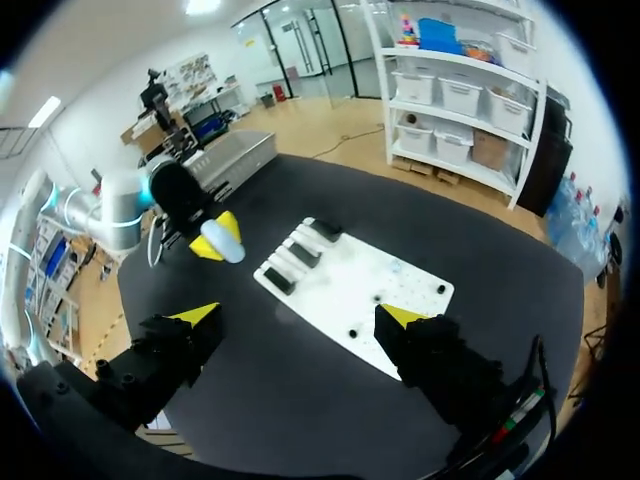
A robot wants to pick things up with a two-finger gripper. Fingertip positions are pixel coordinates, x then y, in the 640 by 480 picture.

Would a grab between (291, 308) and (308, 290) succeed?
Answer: No

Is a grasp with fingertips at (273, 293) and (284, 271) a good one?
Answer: Yes

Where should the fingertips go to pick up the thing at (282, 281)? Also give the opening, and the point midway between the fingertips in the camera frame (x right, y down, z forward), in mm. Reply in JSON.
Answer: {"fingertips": [[273, 294], [290, 274]], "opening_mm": 42, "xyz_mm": [-40, 82, 331]}

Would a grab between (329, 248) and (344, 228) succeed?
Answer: Yes

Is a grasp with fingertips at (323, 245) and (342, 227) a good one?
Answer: Yes

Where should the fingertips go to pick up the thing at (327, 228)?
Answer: [[309, 245], [339, 220]]

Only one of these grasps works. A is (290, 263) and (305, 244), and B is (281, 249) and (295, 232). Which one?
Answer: A

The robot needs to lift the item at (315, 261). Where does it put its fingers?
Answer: [[297, 267], [311, 247]]

